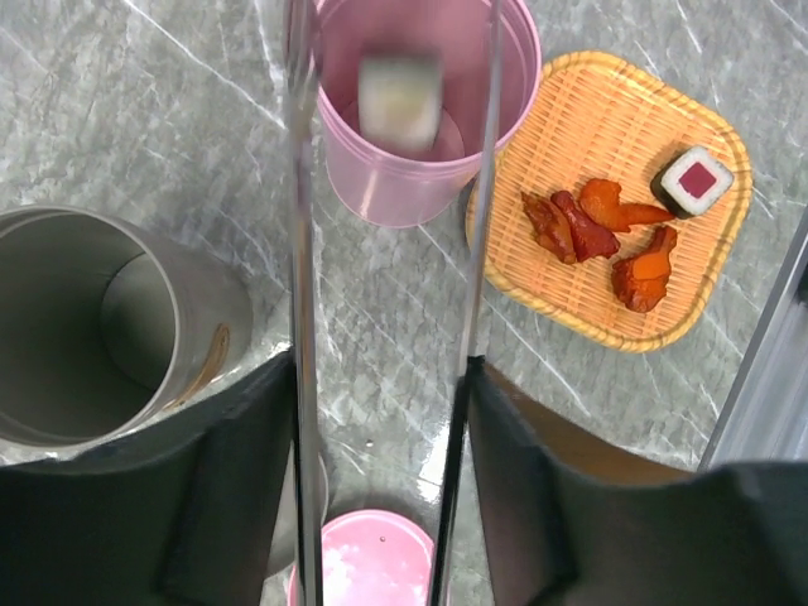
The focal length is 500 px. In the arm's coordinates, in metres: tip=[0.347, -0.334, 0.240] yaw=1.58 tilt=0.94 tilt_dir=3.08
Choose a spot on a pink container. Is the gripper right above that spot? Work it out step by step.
Pink container: pixel (392, 190)
Spot straight below the gripper: (365, 345)
Error right in the picture: about 0.011 m
Error up in the picture: about 0.086 m
Picture right, in the arm's axes = (cos(yaw), sin(yaw)) = (cos(1.58), sin(1.58)) = (-0.009, 1.000)
Picture up, in the arm's axes = (-sin(yaw), cos(yaw)) = (-1.000, -0.009)
Move = error right * picture right + error up * picture up = 0.011 * (-0.009, 1.000) + 0.086 * (-1.000, -0.009) = (-0.086, 0.010) m
New position = tip + move = (0.347, -0.334) + (-0.086, 0.010) = (0.261, -0.324) m
Length of the move = sqrt((-0.086)^2 + 0.010^2) = 0.087 m
Lined up (within 0.02 m)? 0.087 >= 0.02, so no
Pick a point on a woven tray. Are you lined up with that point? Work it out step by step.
Woven tray: pixel (604, 119)
Spot straight below the gripper: (365, 345)
Error right in the picture: about 0.181 m
Error up in the picture: about 0.176 m
Picture right, in the arm's axes = (cos(yaw), sin(yaw)) = (cos(1.58), sin(1.58)) = (-0.009, 1.000)
Picture up, in the arm's axes = (-sin(yaw), cos(yaw)) = (-1.000, -0.009)
Move = error right * picture right + error up * picture up = 0.181 * (-0.009, 1.000) + 0.176 * (-1.000, -0.009) = (-0.178, 0.179) m
New position = tip + move = (0.347, -0.334) + (-0.178, 0.179) = (0.169, -0.155) m
Length of the move = sqrt((-0.178)^2 + 0.179^2) = 0.252 m
Lined up (within 0.02 m)? 0.252 >= 0.02, so no
